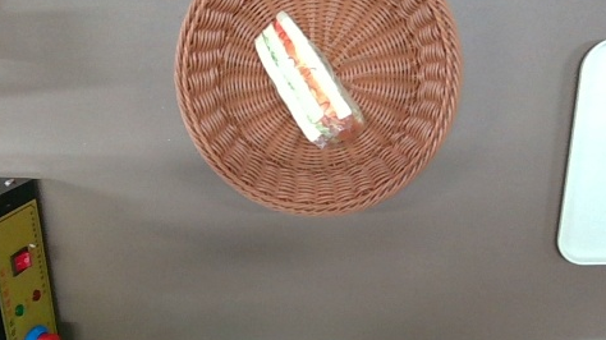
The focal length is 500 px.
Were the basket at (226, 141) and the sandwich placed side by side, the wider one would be the basket.
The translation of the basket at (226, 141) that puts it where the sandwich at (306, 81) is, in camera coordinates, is 3.5 inches to the right, 1.8 inches up and 3.5 inches back.
